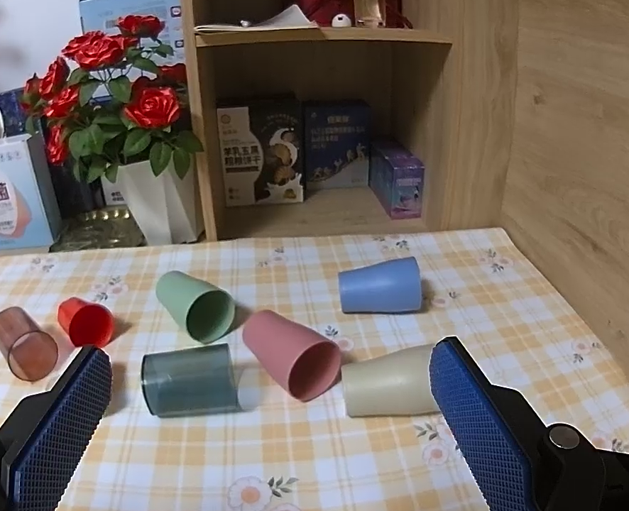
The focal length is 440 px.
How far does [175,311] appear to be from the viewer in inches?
20.31

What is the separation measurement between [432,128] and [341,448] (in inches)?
23.52

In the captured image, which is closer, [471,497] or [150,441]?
[471,497]

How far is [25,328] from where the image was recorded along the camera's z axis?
43.2 centimetres

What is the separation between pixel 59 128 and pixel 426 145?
0.66 meters

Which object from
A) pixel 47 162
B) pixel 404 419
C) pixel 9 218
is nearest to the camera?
pixel 404 419

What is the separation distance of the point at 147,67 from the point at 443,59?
0.48 meters

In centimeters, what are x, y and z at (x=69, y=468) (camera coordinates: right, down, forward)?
(-5.4, 4.9, 7.9)

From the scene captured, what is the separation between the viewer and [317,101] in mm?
951

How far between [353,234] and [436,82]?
1.060ft

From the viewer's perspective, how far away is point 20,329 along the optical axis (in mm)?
429

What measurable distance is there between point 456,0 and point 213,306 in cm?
59.4

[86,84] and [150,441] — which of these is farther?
[86,84]

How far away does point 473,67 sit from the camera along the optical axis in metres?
0.65

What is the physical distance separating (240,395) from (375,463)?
163mm

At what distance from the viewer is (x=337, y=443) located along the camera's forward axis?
1.324 feet

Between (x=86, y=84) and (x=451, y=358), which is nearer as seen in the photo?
(x=451, y=358)

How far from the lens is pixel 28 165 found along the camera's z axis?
27.84 inches

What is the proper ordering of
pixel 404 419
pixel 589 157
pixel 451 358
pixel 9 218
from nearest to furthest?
1. pixel 451 358
2. pixel 404 419
3. pixel 589 157
4. pixel 9 218

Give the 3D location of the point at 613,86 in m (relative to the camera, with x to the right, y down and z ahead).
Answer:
(0.389, -0.205, 0.435)

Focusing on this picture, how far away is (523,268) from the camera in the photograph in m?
0.68

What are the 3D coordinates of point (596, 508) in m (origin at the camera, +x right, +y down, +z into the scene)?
(0.051, 0.044, 0.055)

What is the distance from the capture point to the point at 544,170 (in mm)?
630
